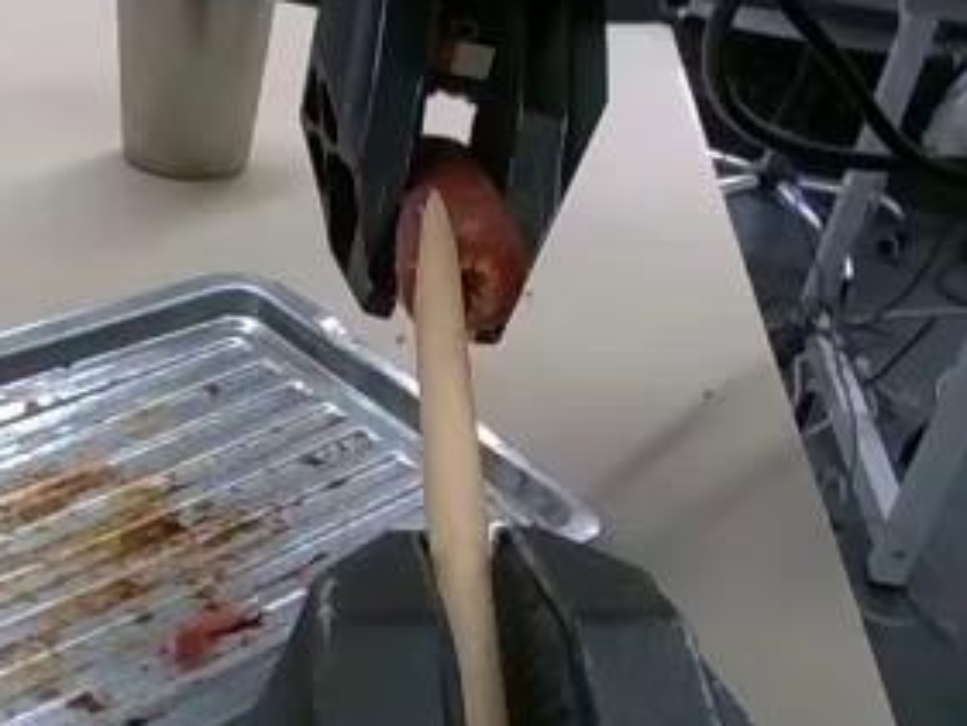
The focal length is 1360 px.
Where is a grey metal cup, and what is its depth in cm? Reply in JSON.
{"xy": [187, 39], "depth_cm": 45.8}
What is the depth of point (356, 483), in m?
0.34
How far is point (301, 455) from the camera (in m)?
0.34
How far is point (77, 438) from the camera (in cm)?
33.8
